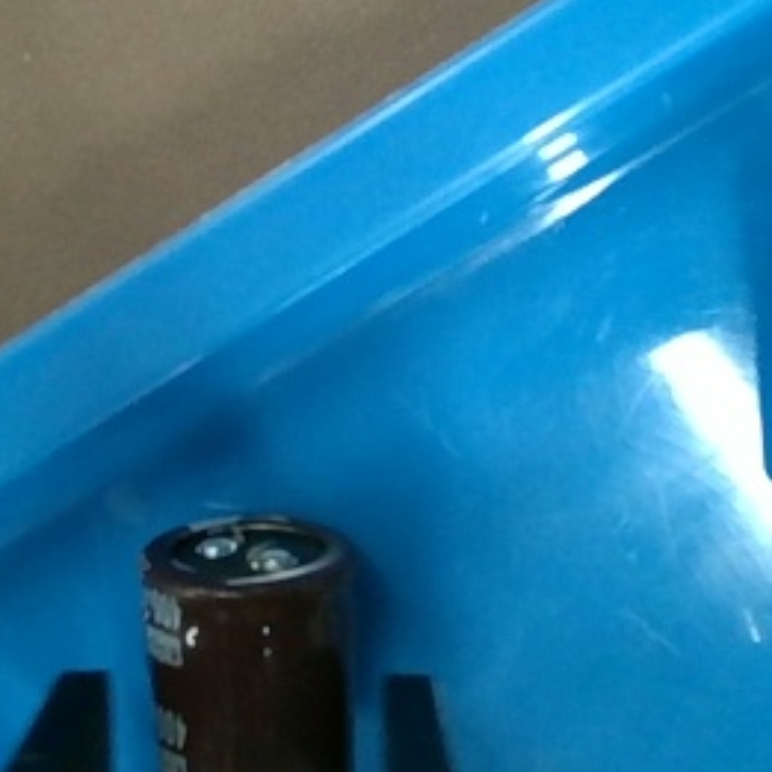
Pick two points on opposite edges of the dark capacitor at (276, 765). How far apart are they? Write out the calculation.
Physical span ≈ 2.6 cm
Edges: (157, 767), (353, 764)
Span in pixels = √((353 - 157)² + (767 - 764)²) = 196 px
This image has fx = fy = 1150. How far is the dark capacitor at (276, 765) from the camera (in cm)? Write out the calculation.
Depth = focal length × physical span / span in pixels = 1150 × 2.6 / 196 = 15.3 cm
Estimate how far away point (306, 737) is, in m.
0.151
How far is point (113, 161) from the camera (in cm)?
16.6
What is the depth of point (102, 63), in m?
0.164
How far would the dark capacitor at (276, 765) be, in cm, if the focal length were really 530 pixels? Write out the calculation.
Depth = focal length × physical span / span in pixels = 530 × 2.6 / 196 = 7.0 cm
